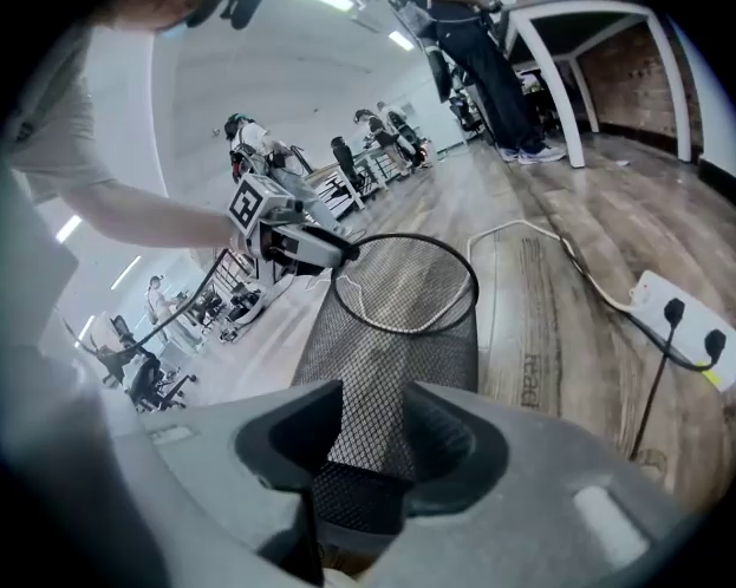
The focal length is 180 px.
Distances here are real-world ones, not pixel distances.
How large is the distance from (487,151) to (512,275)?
2.36m

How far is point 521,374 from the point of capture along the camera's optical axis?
0.19m

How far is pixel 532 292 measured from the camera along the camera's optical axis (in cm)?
26.5

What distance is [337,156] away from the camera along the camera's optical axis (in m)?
2.49

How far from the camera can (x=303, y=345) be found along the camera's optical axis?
0.61m

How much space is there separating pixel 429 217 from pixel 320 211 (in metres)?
1.16

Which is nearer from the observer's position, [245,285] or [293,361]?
[293,361]

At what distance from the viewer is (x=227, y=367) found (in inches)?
37.09

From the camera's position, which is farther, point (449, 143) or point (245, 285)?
point (449, 143)

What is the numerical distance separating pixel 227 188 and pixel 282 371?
597.9 cm

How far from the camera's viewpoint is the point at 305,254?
0.22 metres

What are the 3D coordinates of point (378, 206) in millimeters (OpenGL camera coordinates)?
(127, 1081, -2043)

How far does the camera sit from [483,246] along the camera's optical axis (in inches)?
17.40

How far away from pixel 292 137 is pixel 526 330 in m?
5.74

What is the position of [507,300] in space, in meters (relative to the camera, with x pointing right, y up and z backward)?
(0.269, -0.013, -0.291)

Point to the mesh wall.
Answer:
[395,332]

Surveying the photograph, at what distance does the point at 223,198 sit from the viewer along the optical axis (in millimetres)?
4056

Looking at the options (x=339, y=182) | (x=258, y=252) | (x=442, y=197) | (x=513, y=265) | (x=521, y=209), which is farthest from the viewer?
(x=339, y=182)
